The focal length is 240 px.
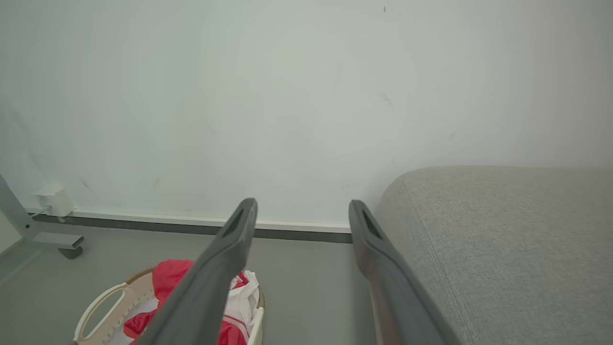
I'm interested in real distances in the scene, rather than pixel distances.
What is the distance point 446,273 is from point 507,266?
0.192 ft

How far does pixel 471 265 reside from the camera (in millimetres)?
247

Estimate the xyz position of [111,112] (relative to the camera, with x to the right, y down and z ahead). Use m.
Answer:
(-0.510, -0.206, 0.595)

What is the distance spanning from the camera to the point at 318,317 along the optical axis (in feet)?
1.795

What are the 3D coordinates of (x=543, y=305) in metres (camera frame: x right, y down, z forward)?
(0.209, 0.101, 0.192)

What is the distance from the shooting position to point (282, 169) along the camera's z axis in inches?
24.76

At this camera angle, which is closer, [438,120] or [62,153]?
[438,120]

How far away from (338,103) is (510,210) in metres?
0.370

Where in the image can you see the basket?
(98, 306)

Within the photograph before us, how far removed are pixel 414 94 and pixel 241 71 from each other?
37.6 centimetres

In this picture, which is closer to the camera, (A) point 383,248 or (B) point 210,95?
(A) point 383,248

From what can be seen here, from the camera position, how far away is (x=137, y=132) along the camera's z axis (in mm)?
617

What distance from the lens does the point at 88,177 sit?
725 mm

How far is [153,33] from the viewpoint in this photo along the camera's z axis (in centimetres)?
48.6

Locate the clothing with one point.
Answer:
(168, 282)

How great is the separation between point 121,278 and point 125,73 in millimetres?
547

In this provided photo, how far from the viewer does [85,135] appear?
25.27 inches

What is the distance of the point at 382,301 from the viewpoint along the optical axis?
70 mm

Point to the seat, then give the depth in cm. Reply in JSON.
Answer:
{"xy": [503, 249], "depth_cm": 24.8}

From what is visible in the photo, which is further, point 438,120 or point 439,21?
point 438,120
